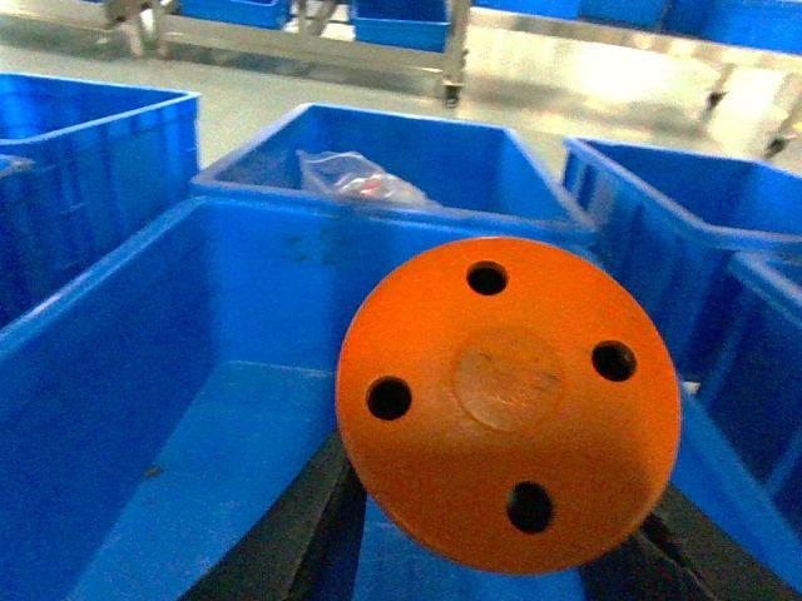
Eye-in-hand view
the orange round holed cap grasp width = 4.4 cm
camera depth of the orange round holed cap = 6.4 cm
